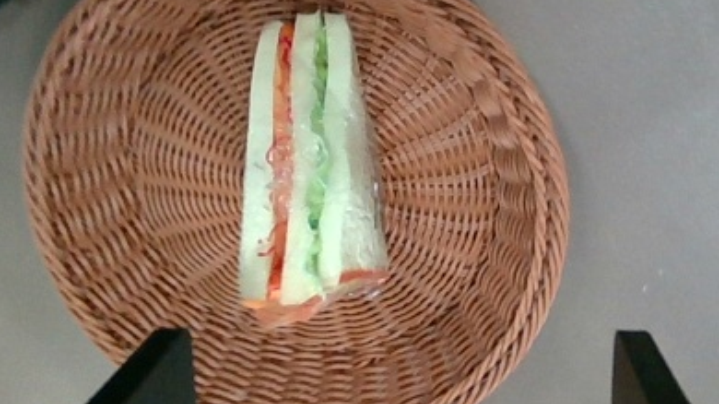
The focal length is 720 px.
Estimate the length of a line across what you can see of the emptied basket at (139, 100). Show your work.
Physical size ≈ 28.7 cm
Edge pixels: (65, 21), (528, 346)
Size in pixels = √((528 − 65)² + (346 − 21)²) = 566 px
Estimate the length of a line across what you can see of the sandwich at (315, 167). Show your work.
Physical size ≈ 6.0 cm
Edge pixels: (246, 167), (373, 167)
Size in pixels = 373 − 246 = 127 px
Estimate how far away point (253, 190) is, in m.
0.317
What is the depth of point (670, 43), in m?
0.381
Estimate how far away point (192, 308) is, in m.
0.438
